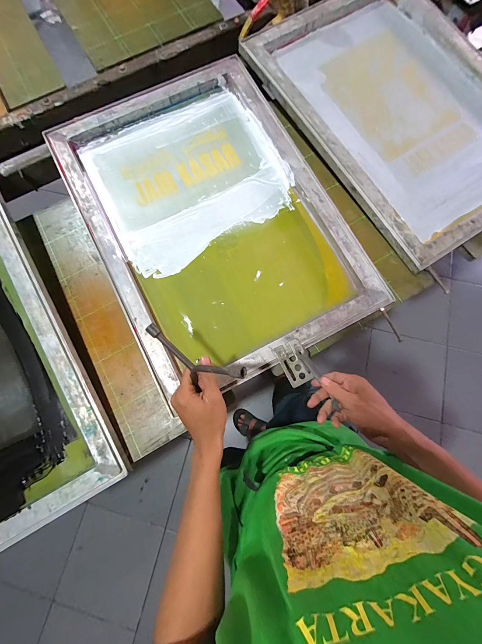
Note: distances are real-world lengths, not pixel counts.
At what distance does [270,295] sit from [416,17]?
932 millimetres

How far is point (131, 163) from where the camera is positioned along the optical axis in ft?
2.030

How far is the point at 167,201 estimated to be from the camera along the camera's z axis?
60.0 centimetres

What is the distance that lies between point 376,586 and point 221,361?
0.378 meters

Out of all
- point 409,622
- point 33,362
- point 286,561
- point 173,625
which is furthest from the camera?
point 33,362

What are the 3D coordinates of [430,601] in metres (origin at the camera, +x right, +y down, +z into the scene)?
(0.123, 0.182, 0.172)

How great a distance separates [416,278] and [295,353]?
0.315 m

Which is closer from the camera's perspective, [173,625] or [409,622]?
[409,622]

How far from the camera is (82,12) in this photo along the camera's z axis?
2.866 ft

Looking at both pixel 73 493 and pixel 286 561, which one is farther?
pixel 73 493

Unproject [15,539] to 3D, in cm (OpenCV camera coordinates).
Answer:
(-37.7, 36.2, 44.1)

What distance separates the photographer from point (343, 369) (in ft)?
4.635

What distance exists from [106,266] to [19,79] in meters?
0.769

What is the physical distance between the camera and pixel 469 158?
62.7 centimetres

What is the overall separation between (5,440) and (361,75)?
1.164m

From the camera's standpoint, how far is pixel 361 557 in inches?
8.98

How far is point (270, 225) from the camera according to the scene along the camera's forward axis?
1.917 ft

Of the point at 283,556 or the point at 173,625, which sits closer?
the point at 283,556

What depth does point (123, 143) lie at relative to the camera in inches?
25.01

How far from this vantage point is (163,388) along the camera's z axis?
19.34 inches

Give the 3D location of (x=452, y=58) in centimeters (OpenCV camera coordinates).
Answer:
(55.2, -68.8, 68.9)

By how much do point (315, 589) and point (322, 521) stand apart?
0.292 ft

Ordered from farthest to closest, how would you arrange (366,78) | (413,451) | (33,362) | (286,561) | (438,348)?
(438,348), (366,78), (33,362), (413,451), (286,561)
